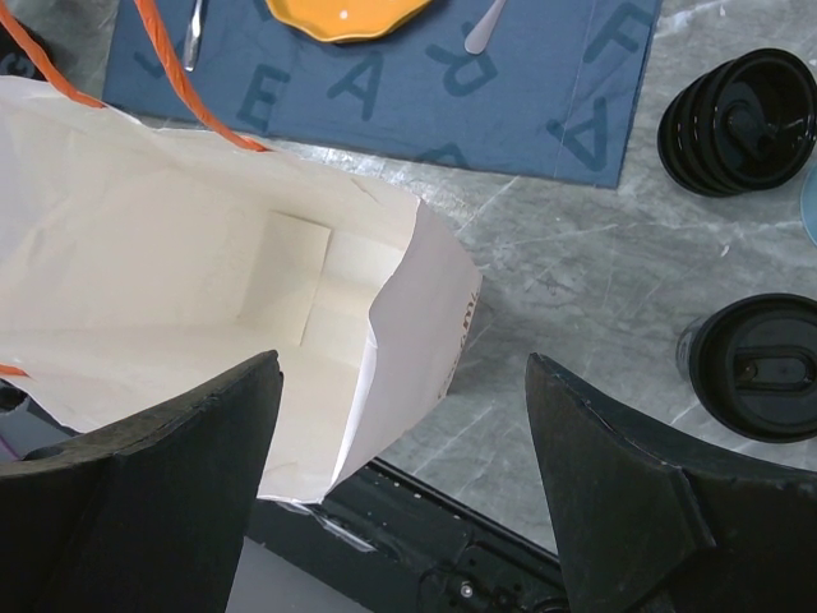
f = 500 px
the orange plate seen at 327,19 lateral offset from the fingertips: Left 3.1 in.
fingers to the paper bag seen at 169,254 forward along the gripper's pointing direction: 6.6 in.
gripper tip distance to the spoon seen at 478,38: 14.6 in.
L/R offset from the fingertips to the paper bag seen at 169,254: Left 6.7 in.
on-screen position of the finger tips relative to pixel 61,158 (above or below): Below.
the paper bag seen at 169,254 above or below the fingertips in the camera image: Above.
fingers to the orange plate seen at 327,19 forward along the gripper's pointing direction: 15.7 in.
